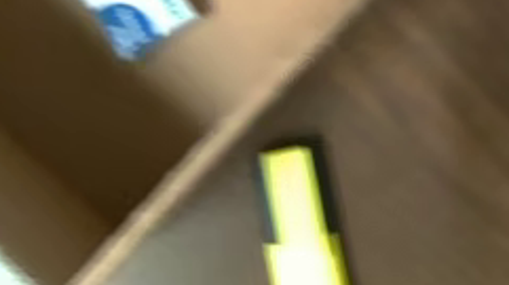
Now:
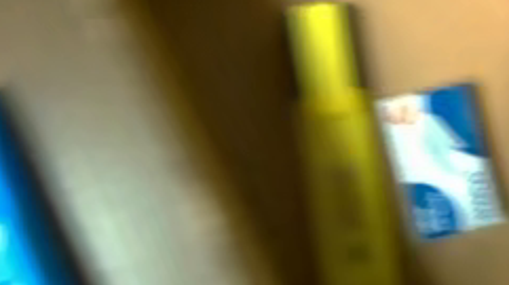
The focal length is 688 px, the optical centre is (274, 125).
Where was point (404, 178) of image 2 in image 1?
[89, 4]
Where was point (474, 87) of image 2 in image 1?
out of view
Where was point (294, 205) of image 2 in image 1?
[6, 74]
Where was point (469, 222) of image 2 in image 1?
[166, 26]
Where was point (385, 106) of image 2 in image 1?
out of view
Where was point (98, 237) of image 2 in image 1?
out of view
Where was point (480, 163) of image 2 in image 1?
out of view
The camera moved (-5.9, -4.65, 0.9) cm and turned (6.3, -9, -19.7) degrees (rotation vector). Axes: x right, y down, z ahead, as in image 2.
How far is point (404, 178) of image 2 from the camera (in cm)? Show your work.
Match in image 1: (89, 4)
Lens distortion: small
With the camera's turn undone = (89, 4) rotated by (-6.3, 9, 19.7) degrees = (238, 47)
Shift in x = 238 - 404 = -166 px
Pixels from centre = 238 - 274 = -36 px
Depth = (focal length · move right - pixels from centre · move ahead) / shift = (688 · (-5.9) - (-36) · 0.9) / (-166) = (-4059.2 - (-32.4)) / (-166) = -4026.8 / (-166) = 24.3 cm
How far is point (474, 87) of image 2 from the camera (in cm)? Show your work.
Match in image 1: out of view, so can't triangulate
Depth ≈ 25.7 cm
